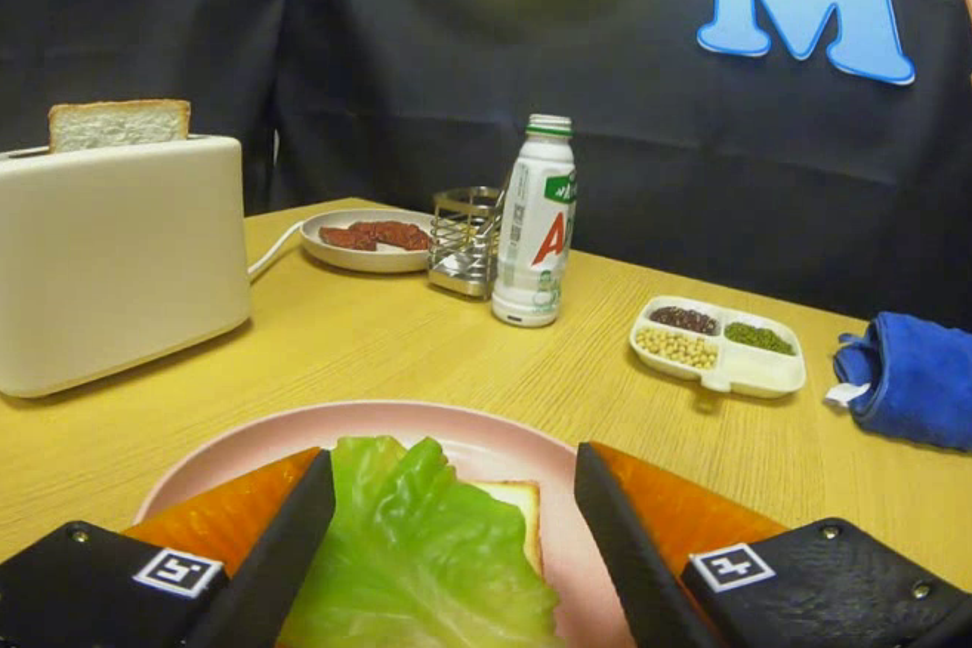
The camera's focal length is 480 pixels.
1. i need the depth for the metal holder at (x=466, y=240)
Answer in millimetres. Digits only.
476
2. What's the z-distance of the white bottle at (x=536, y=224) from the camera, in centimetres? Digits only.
39.7
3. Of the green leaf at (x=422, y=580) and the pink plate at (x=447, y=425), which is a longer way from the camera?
pink plate
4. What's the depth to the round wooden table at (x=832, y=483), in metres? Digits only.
0.203
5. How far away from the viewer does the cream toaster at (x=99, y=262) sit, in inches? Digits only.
9.6
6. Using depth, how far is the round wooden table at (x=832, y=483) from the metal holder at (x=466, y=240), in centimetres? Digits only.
39.9
